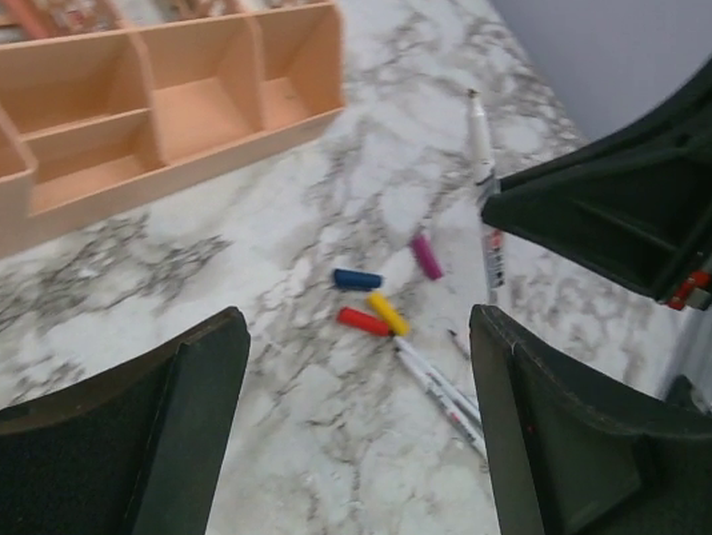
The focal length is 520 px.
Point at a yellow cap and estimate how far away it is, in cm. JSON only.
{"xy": [382, 306], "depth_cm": 40.4}
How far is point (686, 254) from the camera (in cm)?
21.0
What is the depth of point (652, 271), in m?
0.220
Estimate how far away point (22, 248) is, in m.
0.286
